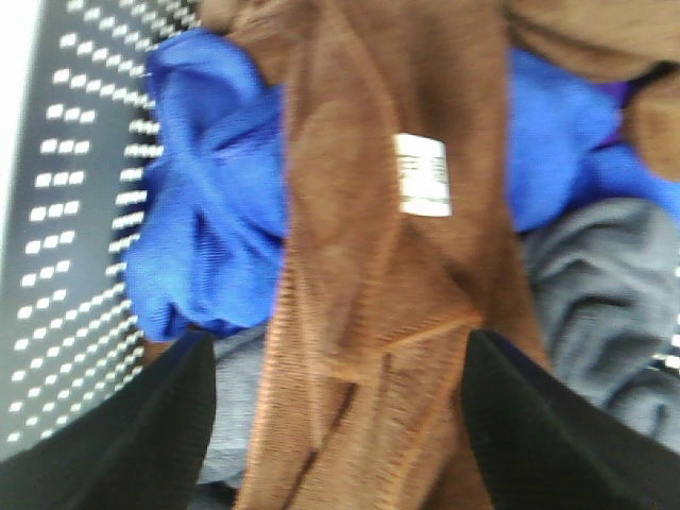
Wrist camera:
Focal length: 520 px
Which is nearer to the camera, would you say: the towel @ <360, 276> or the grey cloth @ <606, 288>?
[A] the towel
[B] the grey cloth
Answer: A
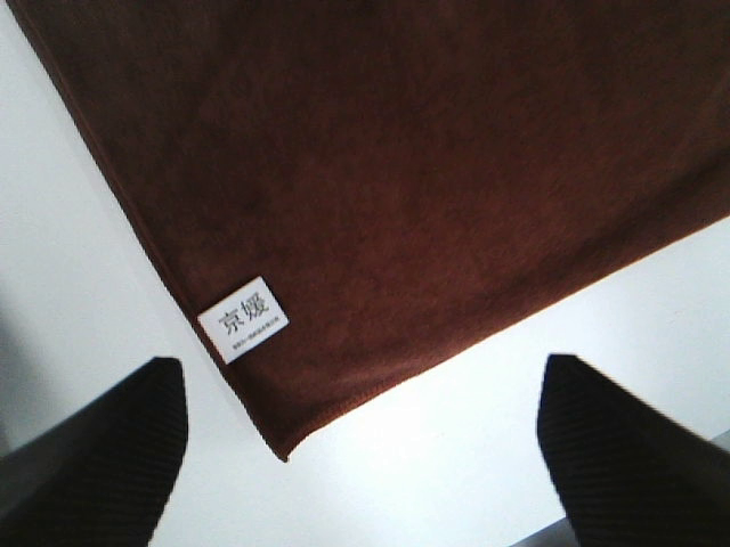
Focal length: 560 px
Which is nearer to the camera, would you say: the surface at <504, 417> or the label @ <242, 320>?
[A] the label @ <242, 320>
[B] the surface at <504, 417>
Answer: A
